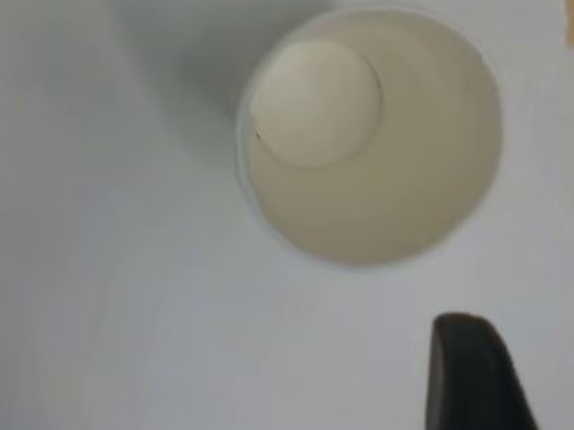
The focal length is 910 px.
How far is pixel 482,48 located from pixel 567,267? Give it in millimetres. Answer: 117 millimetres
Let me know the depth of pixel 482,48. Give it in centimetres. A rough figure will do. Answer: 42 centimetres
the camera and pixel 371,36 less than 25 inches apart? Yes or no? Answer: yes
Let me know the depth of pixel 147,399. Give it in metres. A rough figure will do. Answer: 0.44 metres
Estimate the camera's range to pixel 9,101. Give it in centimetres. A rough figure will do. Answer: 40 centimetres
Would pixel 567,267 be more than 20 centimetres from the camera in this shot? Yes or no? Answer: yes
